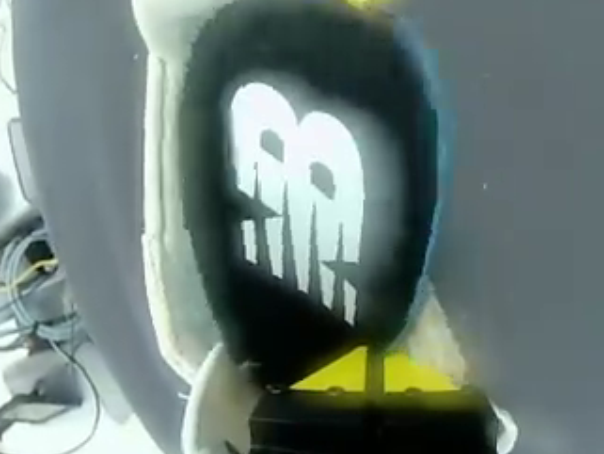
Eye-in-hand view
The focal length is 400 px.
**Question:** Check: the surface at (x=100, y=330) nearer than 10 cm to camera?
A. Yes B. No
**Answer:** B

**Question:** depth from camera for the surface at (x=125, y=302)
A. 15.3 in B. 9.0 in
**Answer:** B

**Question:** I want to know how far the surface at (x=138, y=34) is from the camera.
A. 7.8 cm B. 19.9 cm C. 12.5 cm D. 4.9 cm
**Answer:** B

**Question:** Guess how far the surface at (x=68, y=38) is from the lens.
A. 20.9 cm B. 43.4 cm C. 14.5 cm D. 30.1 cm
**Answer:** A

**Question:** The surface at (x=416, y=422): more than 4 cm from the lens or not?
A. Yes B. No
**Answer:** A

